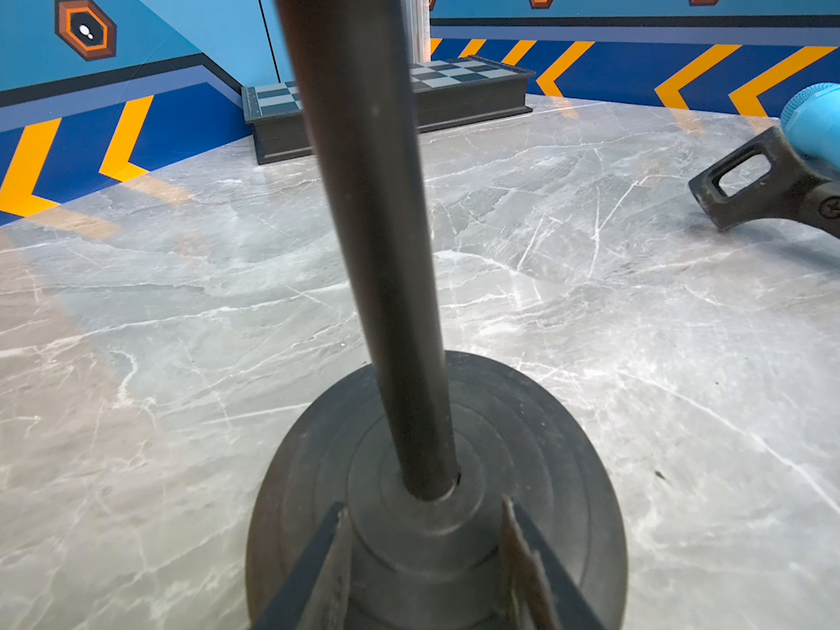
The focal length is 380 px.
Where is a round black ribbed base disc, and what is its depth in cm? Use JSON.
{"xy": [425, 550], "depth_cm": 9.4}
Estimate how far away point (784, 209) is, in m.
0.209
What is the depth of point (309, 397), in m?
0.163
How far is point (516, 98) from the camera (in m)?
0.444
